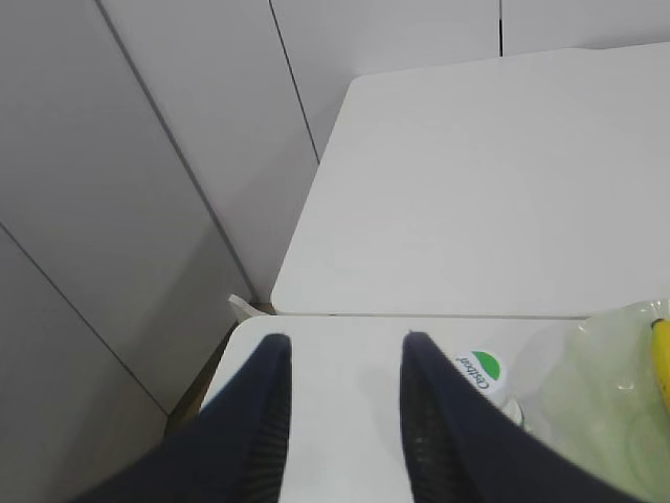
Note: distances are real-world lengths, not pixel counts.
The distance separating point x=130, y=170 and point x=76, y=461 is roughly fifty-eight centimetres.
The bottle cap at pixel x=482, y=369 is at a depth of twenty-eight centimetres.
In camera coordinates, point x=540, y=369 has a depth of forty-seven centimetres.
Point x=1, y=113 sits eighty-seven centimetres from the camera.
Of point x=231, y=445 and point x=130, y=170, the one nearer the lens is point x=231, y=445.
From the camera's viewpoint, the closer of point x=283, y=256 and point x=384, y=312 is point x=384, y=312.
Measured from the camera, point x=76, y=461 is ninety-seven centimetres away.
